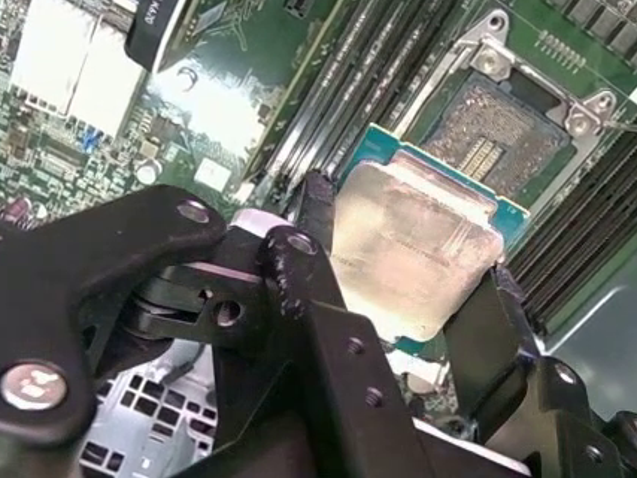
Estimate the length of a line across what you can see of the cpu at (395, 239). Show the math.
Physical span ≈ 4.1 cm
Edge pixels: (334, 204), (475, 285)
Span in pixels = √((475 − 334)² + (285 − 204)²) = 163 px
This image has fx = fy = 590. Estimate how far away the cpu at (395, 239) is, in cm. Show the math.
Depth = focal length × physical span ÷ span in pixels = 590 × 4.1 ÷ 163 = 14.8 cm
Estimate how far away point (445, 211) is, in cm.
13.9
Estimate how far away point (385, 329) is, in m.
0.16
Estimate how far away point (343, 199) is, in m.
0.14
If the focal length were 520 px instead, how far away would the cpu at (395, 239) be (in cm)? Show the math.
Depth = focal length × physical span ÷ span in pixels = 520 × 4.1 ÷ 163 = 13.1 cm
